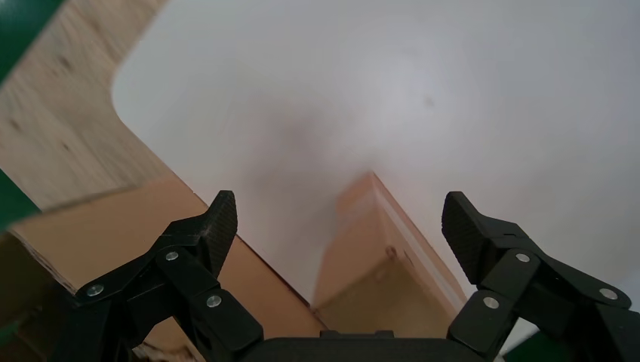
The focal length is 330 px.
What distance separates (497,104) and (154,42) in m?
0.358

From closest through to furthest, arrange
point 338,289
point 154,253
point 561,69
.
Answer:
point 154,253
point 338,289
point 561,69

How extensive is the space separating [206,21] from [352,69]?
157 millimetres

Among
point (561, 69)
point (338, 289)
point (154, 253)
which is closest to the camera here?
point (154, 253)

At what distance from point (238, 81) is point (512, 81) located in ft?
0.917

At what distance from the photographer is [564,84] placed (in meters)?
0.324

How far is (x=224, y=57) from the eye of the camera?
13.38 inches

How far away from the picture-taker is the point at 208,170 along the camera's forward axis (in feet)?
1.231

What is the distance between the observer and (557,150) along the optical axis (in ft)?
1.090

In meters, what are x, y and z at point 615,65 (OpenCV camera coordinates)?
(0.287, -0.116, 0.318)

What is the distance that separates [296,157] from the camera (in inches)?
14.33

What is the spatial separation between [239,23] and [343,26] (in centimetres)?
10.6

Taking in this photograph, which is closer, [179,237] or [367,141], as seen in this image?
[179,237]

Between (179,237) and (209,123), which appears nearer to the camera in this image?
(179,237)

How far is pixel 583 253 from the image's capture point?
1.150 feet

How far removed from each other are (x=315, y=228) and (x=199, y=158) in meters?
0.154

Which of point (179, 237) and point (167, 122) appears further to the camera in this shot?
point (167, 122)

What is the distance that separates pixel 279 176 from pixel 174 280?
0.280 m

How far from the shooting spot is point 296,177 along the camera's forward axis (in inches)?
14.57

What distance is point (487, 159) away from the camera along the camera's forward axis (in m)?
0.341

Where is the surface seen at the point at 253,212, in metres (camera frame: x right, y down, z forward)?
(-0.079, 0.032, 0.385)

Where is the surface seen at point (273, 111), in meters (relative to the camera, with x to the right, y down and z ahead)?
(-0.051, -0.079, 0.352)

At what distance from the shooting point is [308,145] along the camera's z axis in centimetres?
35.9
